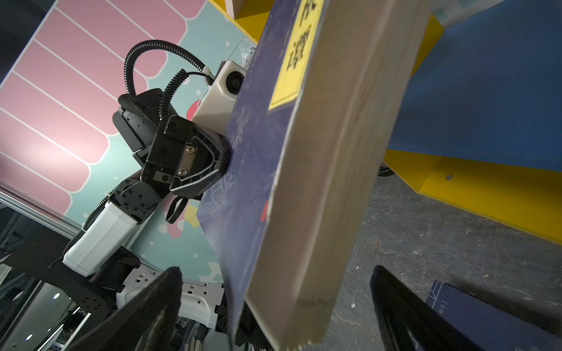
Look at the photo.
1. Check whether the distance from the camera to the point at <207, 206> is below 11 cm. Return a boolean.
false
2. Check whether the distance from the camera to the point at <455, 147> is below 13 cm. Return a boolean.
false
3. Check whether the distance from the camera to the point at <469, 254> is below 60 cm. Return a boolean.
true
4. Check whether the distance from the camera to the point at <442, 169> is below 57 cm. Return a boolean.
true
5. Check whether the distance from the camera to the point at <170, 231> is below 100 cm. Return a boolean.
true
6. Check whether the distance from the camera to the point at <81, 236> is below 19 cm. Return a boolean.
false
